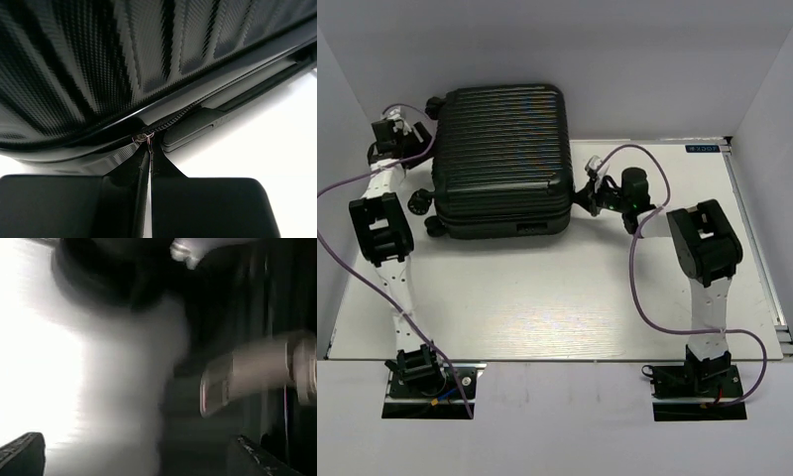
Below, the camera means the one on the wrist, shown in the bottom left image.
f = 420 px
(1) Assess if the point at x=285, y=316 is at a larger distance from the camera than the point at x=30, y=424. Reply YES or NO.
Solution: NO
(2) Estimate the camera's range to the point at x=182, y=454. In cm, please. No need to be exact.
Solution: 20
(3) How far does the point at x=61, y=374 lie from the point of view of this shot? In cm, please. No need to be exact.
Solution: 20
